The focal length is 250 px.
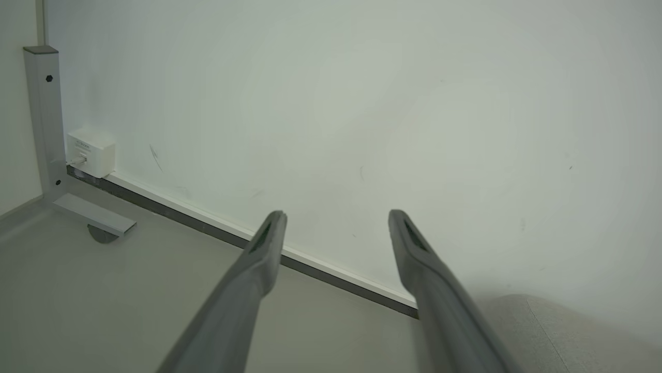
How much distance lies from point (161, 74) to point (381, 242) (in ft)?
2.162

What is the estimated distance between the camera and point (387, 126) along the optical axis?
0.543m

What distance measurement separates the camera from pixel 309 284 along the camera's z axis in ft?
2.486

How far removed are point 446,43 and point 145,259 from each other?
801 mm

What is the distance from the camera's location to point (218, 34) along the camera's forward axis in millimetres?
487

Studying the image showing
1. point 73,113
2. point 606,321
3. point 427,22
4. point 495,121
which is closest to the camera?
point 427,22

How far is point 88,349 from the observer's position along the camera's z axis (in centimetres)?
42.1

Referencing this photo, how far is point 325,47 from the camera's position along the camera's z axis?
48.3 centimetres

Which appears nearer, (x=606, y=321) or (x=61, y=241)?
(x=61, y=241)

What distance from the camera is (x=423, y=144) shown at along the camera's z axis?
0.556 metres

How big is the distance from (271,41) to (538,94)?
0.534m

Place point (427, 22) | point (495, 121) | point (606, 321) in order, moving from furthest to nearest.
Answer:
1. point (606, 321)
2. point (495, 121)
3. point (427, 22)

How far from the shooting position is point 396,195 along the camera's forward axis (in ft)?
2.046

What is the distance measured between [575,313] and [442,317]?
30.00 inches

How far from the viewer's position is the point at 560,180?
0.564 m

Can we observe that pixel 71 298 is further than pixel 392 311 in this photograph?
No

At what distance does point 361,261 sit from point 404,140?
37.2 cm

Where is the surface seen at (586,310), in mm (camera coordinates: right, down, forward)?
(802, 361, 752)

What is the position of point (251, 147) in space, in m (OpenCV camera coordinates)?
(-0.189, -0.116, 0.596)

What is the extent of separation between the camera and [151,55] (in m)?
0.515

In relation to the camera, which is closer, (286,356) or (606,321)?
(286,356)

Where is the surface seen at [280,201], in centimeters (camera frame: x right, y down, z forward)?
(-13.4, 1.4, 66.4)

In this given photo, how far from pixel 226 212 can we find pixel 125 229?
22.8 centimetres
